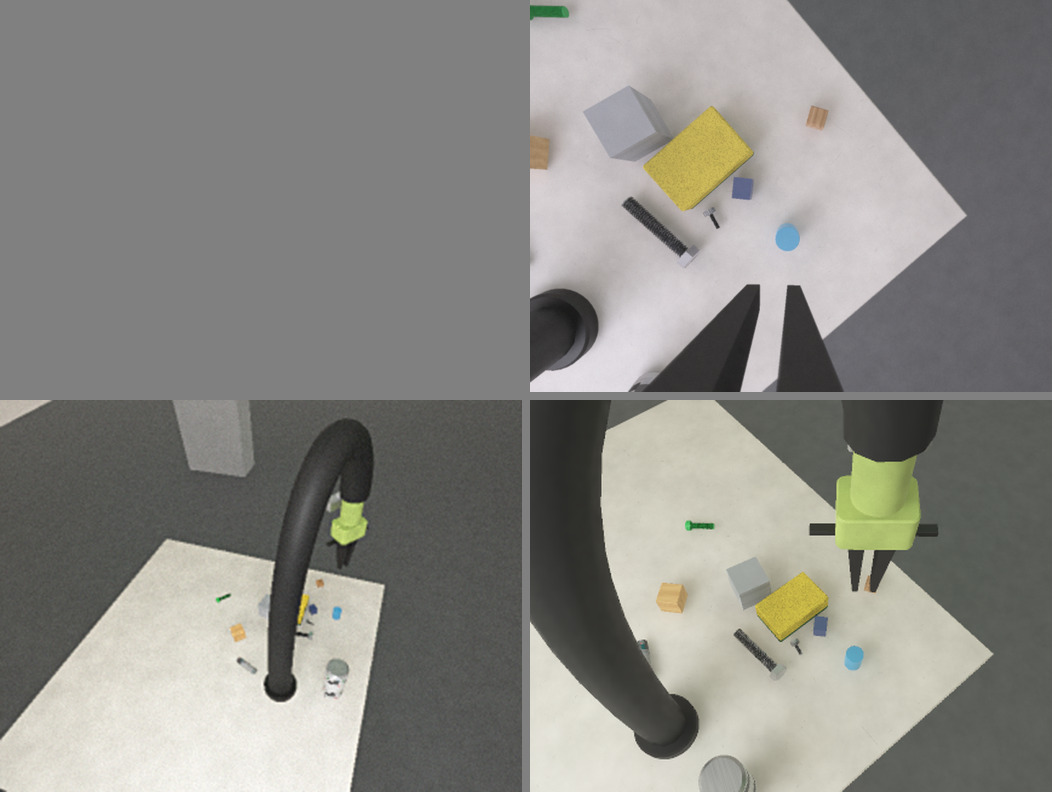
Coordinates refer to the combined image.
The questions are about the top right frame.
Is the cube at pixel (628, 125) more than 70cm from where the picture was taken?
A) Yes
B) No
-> B
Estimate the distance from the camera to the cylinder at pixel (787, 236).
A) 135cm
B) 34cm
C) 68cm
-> B
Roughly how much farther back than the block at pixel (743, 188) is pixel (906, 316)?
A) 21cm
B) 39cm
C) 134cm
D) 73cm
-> D
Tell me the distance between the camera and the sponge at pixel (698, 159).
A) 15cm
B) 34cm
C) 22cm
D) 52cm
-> B
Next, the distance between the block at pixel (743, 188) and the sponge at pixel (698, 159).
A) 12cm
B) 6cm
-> B
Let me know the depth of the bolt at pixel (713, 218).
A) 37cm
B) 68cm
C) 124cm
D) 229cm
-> A
